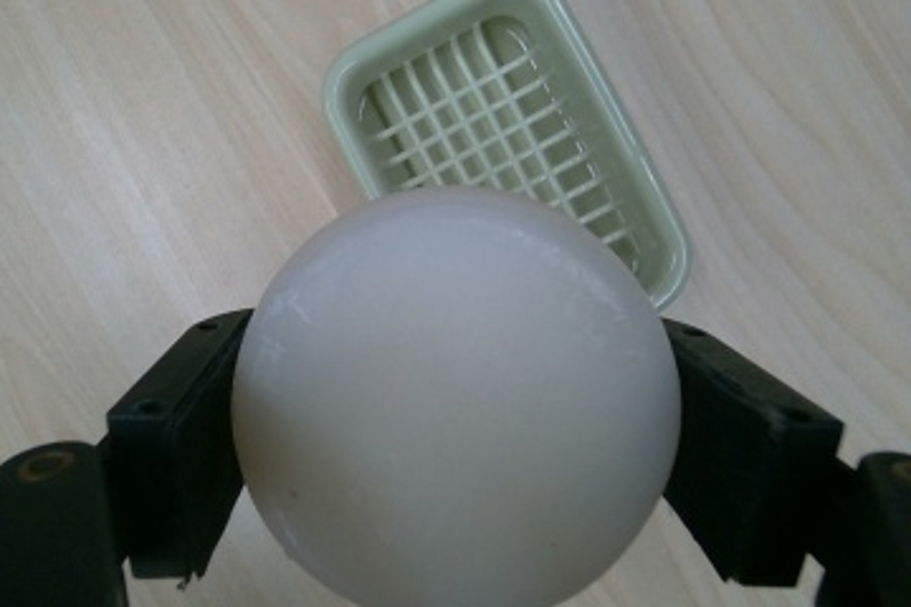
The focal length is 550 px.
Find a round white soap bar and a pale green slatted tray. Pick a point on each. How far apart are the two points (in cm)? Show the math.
Round white soap bar: pixel (456, 375), depth ≈ 7.3 cm
Pale green slatted tray: pixel (471, 102), depth ≈ 19.4 cm
Offset in the image plane ≈ 8.3 cm
Depth offset = 19.4 - 7.3 = 12.1 cm
Distance = √(offset in the image plane² + depth offset²) = √(8.3² + 12.1²) = 14.7 cm
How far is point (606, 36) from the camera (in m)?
0.200
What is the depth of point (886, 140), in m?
0.195
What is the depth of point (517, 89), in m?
0.191
